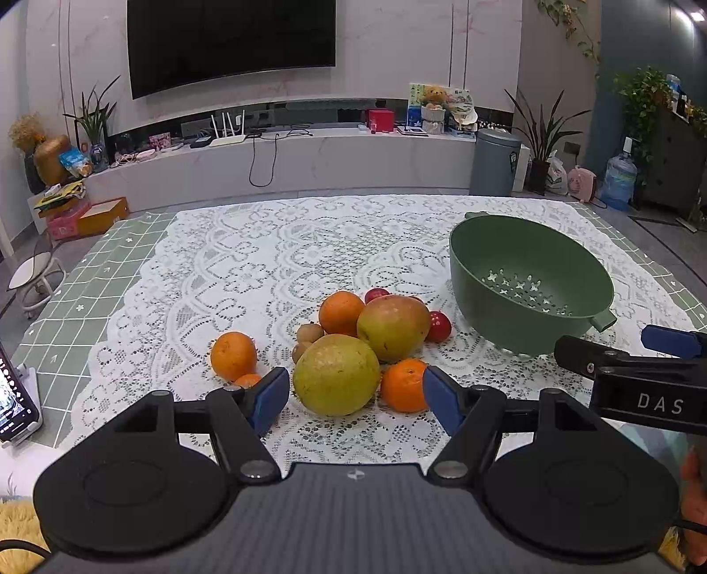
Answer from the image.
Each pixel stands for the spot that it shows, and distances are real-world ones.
Q1. Between pixel [317, 517] and pixel [341, 12], what's the distance? Answer in a sentence.
A1. The real-world distance between pixel [317, 517] and pixel [341, 12] is approximately 209 centimetres.

Q2. pixel [237, 57] vs pixel [317, 517], which is further away
Answer in a sentence.
A2. In terms of distance to the camera, between pixel [237, 57] and pixel [317, 517] the larger belongs to pixel [237, 57].

Q3. Depth comparison between pixel [596, 339] and pixel [201, 113]: which is farther? Answer in a sentence.
A3. Given pixel [596, 339] and pixel [201, 113], the farther one from the lens is pixel [201, 113].

Q4. If I'm looking through this camera, how far away is pixel [341, 12]? Answer in a sentence.
A4. Relative to the camera, pixel [341, 12] sits at a depth of 134 centimetres.

